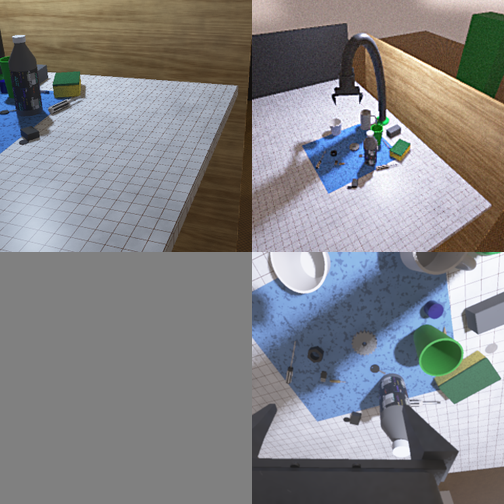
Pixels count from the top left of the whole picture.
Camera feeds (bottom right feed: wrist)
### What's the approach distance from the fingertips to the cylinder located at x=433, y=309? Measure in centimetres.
21.3

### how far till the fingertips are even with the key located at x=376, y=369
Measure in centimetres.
24.9

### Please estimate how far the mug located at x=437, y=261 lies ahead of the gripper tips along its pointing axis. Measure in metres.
0.210

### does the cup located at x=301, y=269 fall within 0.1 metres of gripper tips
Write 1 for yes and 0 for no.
0

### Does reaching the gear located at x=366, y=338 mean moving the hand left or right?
right

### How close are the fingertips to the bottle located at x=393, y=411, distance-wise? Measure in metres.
0.189

